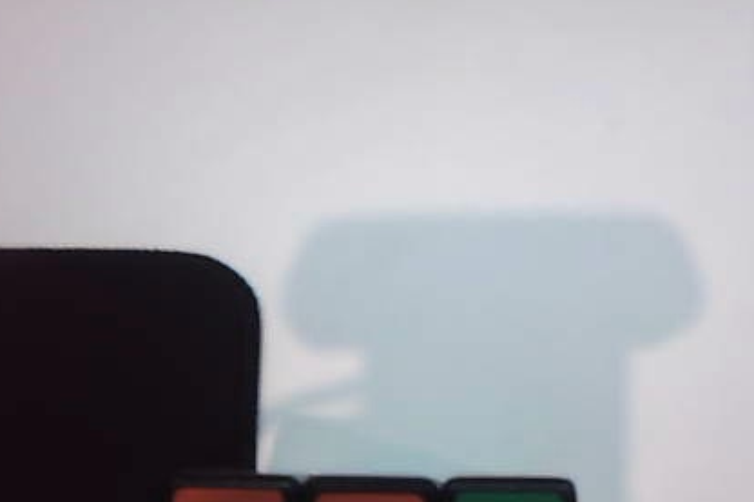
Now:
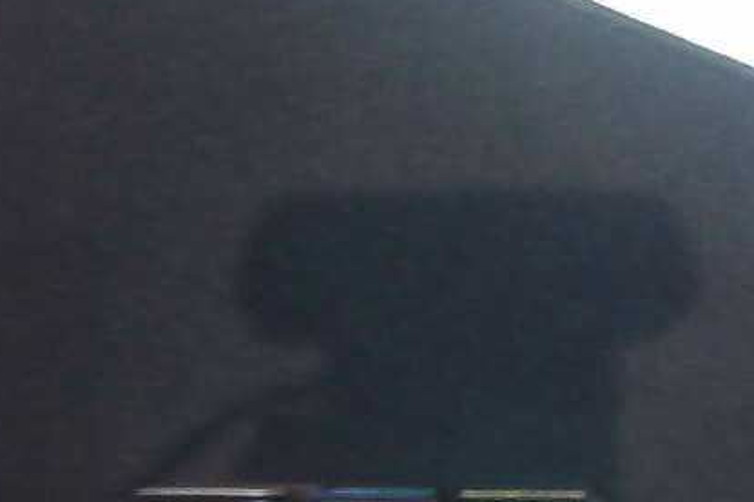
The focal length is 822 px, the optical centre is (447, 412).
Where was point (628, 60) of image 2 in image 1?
out of view
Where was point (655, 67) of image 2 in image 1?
out of view
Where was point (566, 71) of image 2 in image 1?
out of view
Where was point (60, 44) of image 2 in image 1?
out of view
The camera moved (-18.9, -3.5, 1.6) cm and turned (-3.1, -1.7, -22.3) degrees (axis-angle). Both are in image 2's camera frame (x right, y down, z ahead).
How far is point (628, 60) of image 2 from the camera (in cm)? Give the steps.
Match in image 1: out of view, so can't triangulate
Depth by eye ≈ 15.6 cm
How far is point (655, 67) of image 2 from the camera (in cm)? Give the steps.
Match in image 1: out of view, so can't triangulate
Depth by eye ≈ 15.6 cm
